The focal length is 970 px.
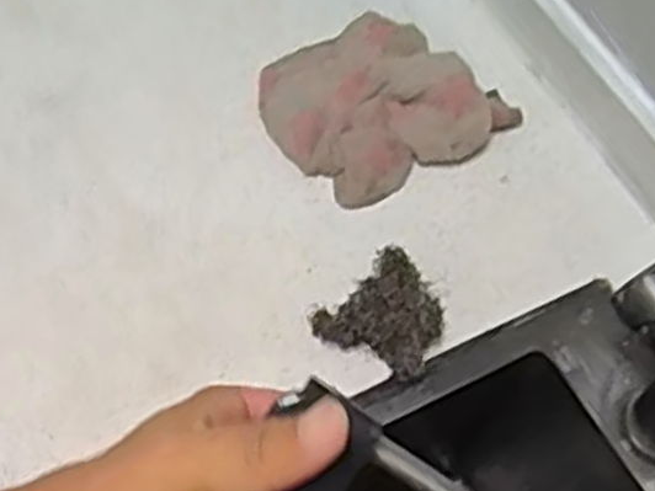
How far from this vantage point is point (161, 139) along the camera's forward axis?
0.667m

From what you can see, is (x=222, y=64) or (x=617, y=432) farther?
(x=222, y=64)

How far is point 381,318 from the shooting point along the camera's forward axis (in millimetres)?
588

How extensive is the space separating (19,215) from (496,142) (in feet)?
1.107

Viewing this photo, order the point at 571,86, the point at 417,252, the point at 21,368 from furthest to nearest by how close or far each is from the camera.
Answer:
the point at 571,86 → the point at 417,252 → the point at 21,368

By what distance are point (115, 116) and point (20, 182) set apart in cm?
8.5

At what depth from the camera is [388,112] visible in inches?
26.83

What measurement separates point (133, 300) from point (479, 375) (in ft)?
0.727

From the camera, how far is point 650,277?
55.8cm

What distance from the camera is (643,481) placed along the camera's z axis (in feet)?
2.030

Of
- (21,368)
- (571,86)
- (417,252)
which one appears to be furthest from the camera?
(571,86)

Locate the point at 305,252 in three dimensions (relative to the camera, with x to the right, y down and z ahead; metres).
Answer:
(-0.014, 0.005, 0.636)

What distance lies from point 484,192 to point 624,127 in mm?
129

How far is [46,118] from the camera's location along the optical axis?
2.168ft

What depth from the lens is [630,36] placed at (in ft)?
2.417

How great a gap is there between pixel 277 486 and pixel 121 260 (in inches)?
13.87

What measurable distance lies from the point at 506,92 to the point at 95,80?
0.305 metres

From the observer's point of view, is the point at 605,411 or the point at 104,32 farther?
the point at 104,32

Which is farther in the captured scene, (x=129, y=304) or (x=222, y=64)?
(x=222, y=64)

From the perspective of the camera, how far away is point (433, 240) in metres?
0.657

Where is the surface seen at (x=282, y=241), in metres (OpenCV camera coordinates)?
(-0.030, -0.002, 0.638)

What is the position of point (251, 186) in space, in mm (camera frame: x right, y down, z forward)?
(-51, -40, 659)

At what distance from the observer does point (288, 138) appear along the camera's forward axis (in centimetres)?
67.5
